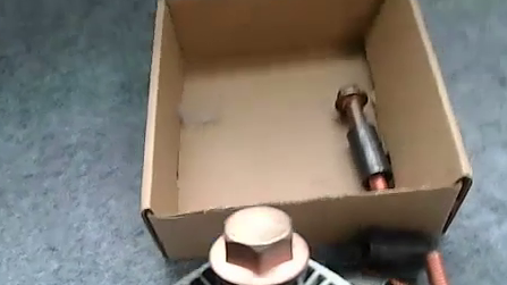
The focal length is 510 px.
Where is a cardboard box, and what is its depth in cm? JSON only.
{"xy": [252, 63], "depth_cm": 34.9}
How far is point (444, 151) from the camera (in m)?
0.25
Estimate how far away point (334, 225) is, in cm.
25.9
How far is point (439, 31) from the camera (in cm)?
35.6
